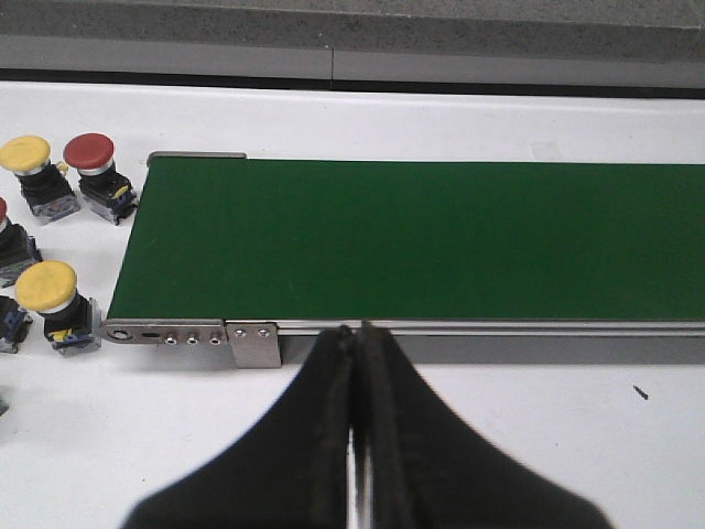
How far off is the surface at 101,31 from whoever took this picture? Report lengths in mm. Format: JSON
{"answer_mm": 542}
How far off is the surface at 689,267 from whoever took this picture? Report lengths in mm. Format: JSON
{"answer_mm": 398}
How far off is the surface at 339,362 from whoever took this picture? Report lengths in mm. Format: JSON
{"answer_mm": 100}
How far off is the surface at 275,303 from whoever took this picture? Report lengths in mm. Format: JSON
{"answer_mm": 363}
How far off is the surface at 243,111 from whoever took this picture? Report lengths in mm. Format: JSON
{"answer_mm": 576}
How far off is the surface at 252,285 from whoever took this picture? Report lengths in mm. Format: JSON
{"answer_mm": 371}
